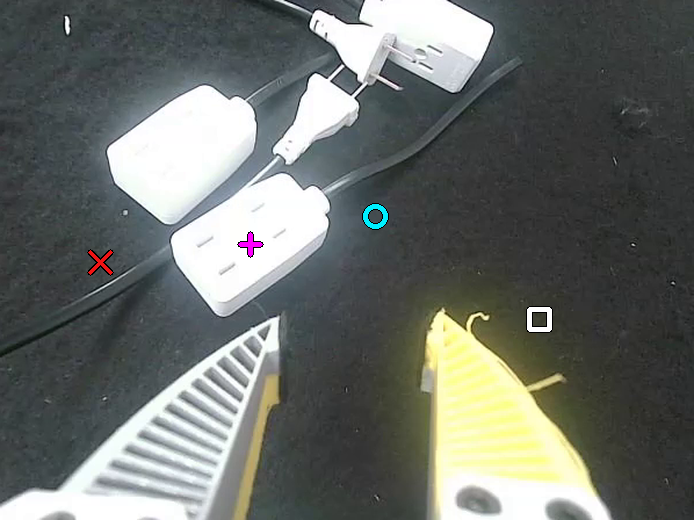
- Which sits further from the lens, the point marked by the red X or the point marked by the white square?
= point marked by the white square
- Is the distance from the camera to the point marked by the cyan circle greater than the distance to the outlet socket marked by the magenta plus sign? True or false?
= true
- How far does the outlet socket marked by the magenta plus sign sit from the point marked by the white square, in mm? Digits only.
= 115
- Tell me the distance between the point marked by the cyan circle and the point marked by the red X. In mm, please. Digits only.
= 102
